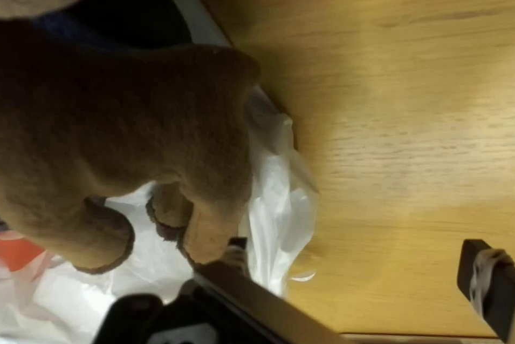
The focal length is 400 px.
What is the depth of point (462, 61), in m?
0.157
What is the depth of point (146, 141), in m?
0.135
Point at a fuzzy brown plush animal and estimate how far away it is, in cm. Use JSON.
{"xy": [71, 123], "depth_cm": 11.9}
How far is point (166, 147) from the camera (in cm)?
14.0
